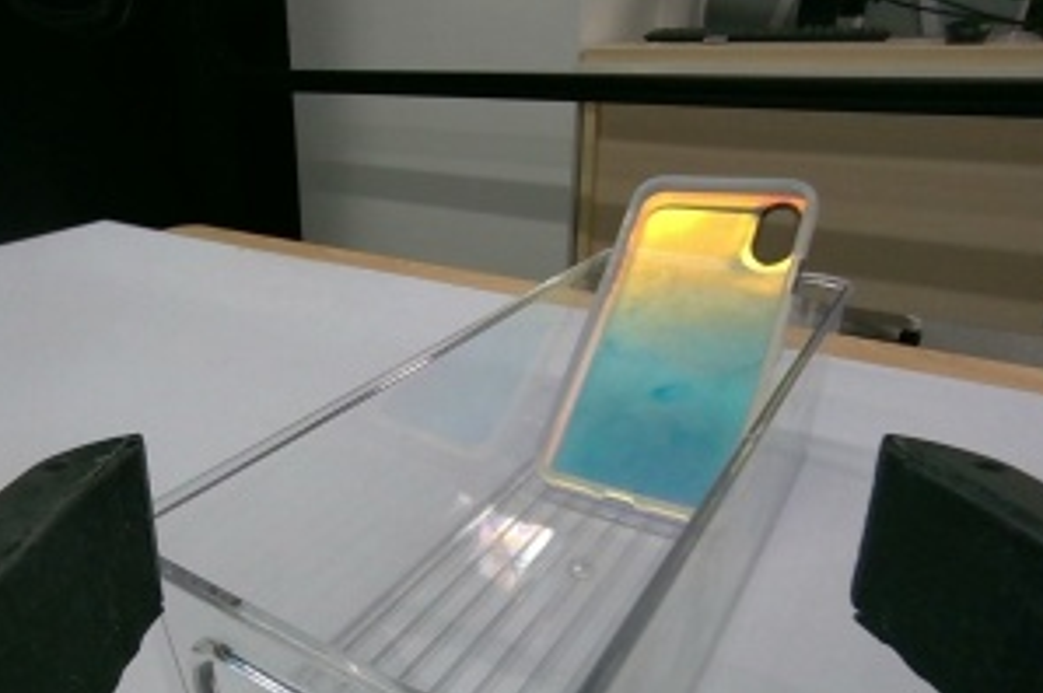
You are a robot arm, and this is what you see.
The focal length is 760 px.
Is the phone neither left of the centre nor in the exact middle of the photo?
Yes

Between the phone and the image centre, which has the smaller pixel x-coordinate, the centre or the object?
The centre

